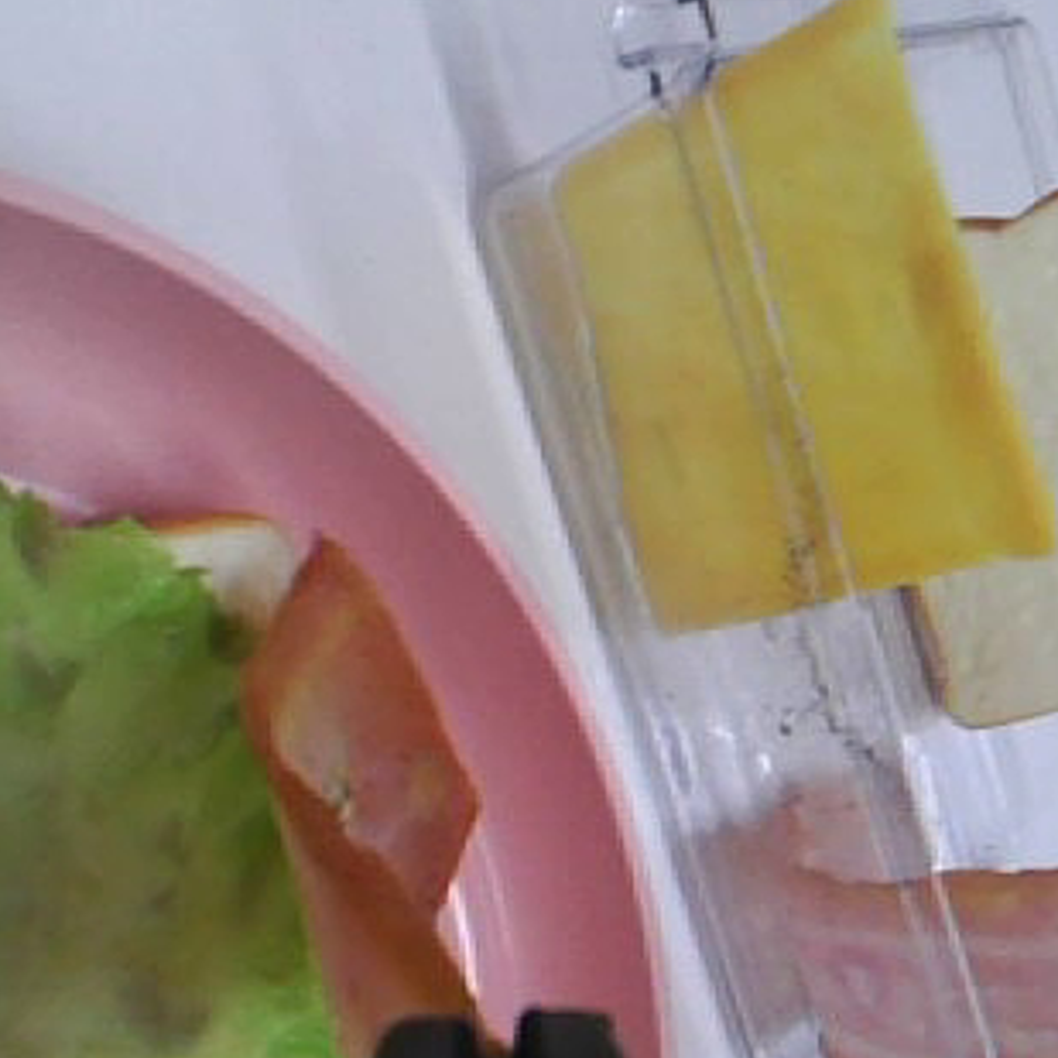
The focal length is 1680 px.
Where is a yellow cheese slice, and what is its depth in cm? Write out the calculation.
Pixel: (816, 433)
Endpoints: (699, 89), (861, 587)
Apparent size = sqrt((861 - 699)**2 + (587 - 89)**2) = 524 px
Physical size ~ 7.7 cm
Distance = focal length * physical size / apparent size = 1680 * 7.7 / 524 = 24.7 cm
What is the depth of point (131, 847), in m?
0.18
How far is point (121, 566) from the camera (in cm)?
18.9
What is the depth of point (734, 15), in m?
0.26
